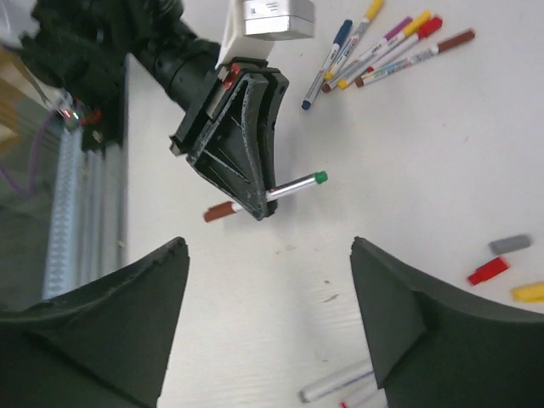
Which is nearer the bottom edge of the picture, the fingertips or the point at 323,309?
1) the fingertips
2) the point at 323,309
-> 2
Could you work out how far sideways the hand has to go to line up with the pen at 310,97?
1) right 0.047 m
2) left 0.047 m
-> 1
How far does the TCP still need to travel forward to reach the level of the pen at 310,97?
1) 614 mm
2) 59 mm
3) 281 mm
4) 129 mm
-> 3
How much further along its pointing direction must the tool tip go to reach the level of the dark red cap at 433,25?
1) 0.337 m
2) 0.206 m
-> 1
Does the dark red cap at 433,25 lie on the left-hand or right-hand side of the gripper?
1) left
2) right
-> 2
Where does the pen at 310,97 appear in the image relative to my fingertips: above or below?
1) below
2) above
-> 2
